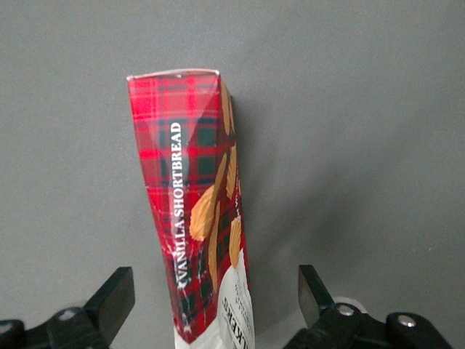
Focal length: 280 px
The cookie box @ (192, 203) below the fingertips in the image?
no
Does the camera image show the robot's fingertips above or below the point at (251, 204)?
below
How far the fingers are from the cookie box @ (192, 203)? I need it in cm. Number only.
6.3
